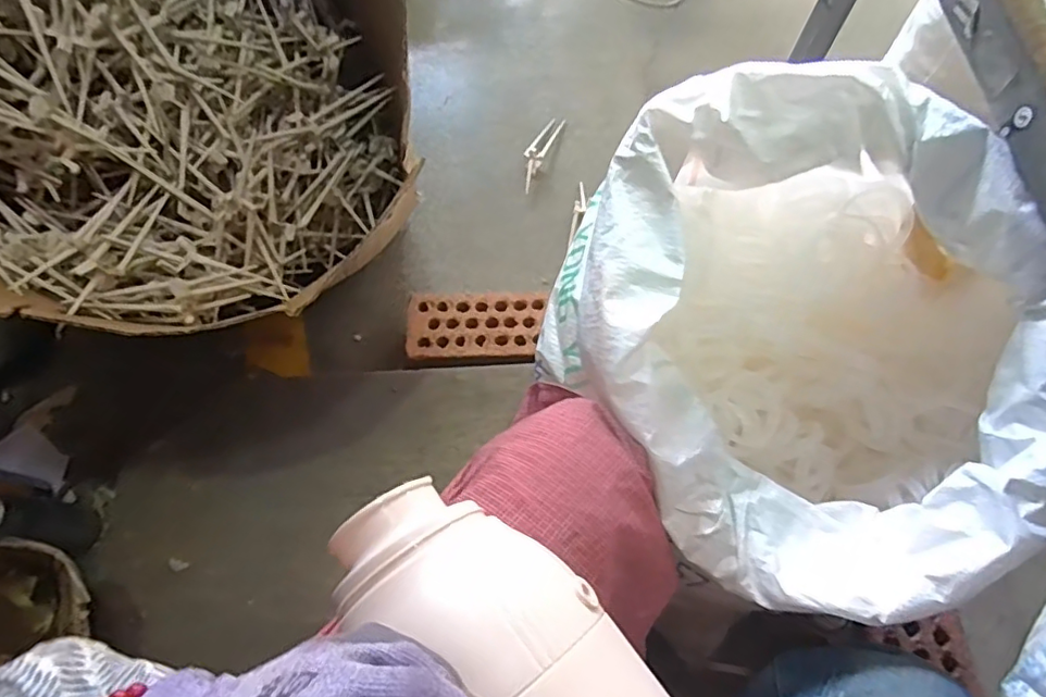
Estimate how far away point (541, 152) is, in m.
1.16
